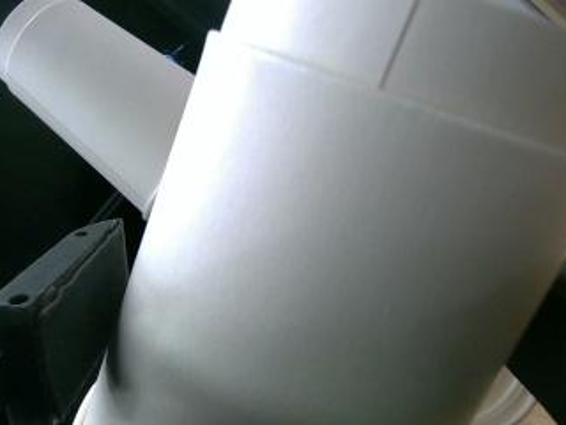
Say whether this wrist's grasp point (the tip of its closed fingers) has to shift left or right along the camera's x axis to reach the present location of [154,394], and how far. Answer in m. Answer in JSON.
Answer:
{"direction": "left", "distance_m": 0.025}

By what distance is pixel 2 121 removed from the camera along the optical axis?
3.867 ft

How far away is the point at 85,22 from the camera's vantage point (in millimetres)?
187

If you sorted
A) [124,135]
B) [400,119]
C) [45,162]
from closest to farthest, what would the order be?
[400,119] < [124,135] < [45,162]

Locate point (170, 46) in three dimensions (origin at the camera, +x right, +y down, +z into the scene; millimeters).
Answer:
(-485, -712, 1621)

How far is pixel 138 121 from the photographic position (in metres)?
0.182

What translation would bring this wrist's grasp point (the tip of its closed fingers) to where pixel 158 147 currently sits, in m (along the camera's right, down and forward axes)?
(-0.063, -0.038, 0.073)

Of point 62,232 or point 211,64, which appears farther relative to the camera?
point 62,232

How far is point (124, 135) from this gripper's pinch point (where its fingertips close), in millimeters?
115

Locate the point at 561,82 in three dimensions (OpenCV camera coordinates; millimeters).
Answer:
(46, -22, 67)

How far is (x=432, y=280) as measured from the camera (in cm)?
5.8

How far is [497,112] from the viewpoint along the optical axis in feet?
0.216

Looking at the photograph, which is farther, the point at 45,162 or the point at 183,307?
the point at 45,162

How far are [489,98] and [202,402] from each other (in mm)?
70

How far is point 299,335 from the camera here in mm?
60

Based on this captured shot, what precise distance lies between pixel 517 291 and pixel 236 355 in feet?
0.152

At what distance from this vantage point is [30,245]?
119.2cm

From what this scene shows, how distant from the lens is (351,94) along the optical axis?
0.066 m

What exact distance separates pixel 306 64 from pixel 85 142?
0.545ft

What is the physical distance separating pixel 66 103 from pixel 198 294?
16.5cm

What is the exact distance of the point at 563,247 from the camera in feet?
0.216

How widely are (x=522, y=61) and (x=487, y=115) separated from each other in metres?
0.010

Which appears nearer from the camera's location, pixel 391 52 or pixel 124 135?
pixel 391 52

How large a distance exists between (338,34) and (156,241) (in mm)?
48

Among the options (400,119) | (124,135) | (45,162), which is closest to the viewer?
(400,119)

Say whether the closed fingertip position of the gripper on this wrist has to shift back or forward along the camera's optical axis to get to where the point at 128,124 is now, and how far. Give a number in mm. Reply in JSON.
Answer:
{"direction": "forward", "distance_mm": 70}

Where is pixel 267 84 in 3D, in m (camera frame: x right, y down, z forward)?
(-0.002, -0.019, 0.058)
